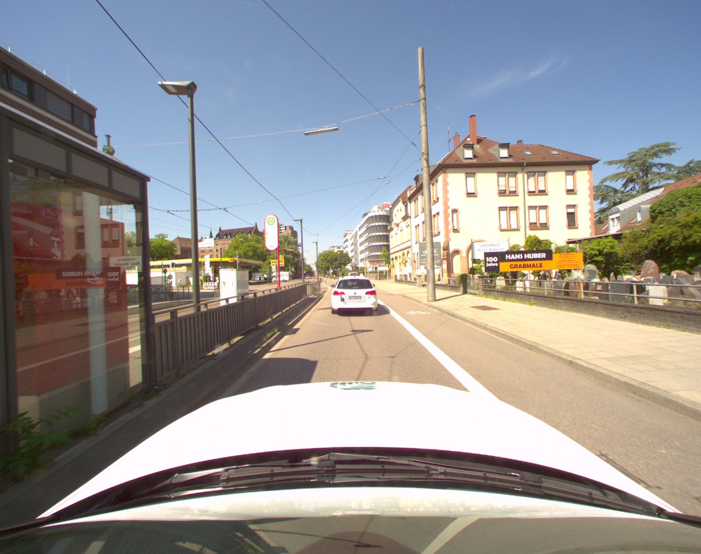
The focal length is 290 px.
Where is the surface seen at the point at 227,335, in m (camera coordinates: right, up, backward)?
(-2.44, -1.13, -5.68)

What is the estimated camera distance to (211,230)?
5.44 m

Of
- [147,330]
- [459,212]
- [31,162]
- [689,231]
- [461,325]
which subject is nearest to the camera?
[31,162]

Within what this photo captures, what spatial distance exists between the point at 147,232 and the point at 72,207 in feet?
2.95

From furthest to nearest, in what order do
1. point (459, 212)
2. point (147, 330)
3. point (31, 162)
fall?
point (459, 212), point (147, 330), point (31, 162)

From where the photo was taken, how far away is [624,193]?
58.4m

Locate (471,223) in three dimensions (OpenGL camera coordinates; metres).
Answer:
(11.87, 5.17, -27.86)

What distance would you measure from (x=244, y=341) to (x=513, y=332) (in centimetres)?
586

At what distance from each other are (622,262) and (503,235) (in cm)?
1239

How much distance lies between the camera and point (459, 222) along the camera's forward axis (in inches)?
1094

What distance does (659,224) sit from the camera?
47.5 feet

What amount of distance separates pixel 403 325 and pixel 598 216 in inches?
2961

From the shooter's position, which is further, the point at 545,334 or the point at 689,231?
the point at 689,231

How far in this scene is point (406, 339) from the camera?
636 centimetres

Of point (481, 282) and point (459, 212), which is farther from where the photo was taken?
point (459, 212)

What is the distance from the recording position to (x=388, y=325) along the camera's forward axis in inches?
320

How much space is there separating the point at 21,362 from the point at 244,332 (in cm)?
458

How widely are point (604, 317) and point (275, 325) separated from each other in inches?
332

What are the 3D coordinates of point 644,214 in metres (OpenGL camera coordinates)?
(16.86, 3.54, -16.37)

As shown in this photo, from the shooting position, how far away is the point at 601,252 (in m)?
15.5

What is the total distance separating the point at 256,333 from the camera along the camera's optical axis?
6686mm

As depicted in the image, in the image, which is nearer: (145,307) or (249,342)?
(145,307)

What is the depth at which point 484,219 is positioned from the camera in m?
27.9
